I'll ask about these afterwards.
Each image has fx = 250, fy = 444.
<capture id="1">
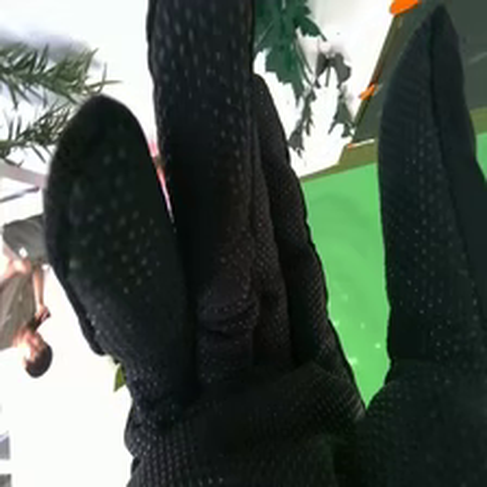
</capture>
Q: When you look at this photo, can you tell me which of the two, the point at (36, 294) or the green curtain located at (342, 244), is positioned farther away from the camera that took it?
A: the point at (36, 294)
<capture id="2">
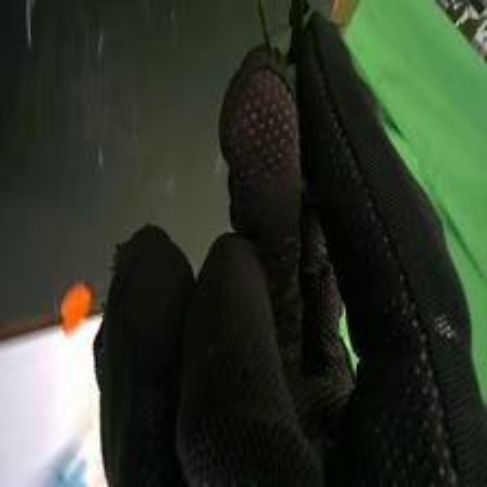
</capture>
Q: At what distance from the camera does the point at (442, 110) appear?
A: approximately 4 ft
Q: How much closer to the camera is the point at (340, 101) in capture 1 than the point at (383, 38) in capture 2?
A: 3 ft
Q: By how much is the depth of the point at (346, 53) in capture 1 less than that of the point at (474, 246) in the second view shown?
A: 3 ft
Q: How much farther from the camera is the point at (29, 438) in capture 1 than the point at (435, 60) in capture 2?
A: 4 ft
